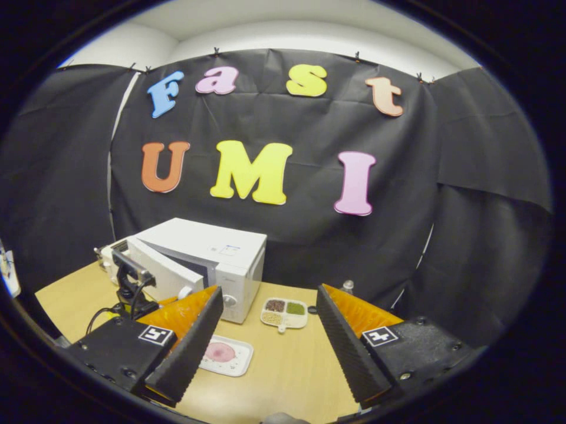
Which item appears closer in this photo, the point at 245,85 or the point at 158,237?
the point at 158,237

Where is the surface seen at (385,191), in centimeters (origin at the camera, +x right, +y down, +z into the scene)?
(45.4, -10.3, 74.5)

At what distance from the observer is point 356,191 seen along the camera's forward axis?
766mm

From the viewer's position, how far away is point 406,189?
0.72m

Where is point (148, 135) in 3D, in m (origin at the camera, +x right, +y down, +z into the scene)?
(-0.744, -0.502, 0.780)

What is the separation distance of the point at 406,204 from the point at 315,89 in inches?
28.65

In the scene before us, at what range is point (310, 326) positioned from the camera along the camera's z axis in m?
0.51

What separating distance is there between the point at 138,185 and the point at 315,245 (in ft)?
3.40

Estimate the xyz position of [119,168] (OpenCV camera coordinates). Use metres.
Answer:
(-1.017, -0.325, 0.823)

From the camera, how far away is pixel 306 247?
0.83 meters

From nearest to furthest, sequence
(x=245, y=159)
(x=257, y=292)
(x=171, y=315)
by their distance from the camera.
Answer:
(x=171, y=315)
(x=257, y=292)
(x=245, y=159)

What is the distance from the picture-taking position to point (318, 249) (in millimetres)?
826

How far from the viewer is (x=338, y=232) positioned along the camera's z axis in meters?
0.80

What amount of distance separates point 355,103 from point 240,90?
55.0cm

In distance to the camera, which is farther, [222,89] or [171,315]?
[222,89]

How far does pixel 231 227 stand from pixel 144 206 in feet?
1.85

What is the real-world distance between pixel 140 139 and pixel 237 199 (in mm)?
744

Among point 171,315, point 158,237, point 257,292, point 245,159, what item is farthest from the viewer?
point 245,159

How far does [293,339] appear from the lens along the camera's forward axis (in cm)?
44.5

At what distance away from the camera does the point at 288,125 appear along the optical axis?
2.490 feet

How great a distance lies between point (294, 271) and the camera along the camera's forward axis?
2.803 ft

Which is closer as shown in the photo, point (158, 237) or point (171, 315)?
point (171, 315)

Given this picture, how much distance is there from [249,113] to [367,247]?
0.88 m
